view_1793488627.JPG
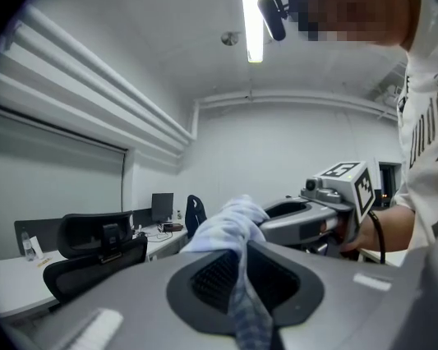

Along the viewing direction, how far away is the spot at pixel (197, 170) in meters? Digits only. 2.32
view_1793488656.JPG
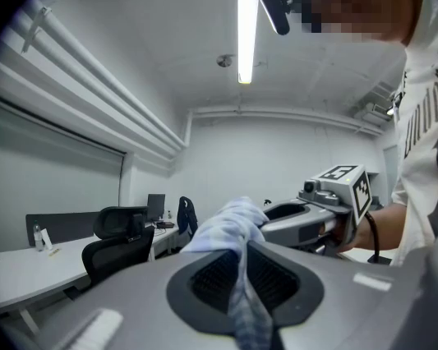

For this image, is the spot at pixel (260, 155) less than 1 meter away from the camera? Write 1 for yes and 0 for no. 0
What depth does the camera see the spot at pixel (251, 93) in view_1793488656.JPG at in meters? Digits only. 2.21
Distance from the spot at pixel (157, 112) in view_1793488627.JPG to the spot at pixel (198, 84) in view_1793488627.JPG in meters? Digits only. 1.40
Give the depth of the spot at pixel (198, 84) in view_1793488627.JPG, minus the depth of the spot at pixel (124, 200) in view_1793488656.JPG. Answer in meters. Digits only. 0.53
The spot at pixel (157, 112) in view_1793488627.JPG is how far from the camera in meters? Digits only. 1.15
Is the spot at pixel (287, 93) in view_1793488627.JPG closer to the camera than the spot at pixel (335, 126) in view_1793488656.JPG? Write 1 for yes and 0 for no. 1
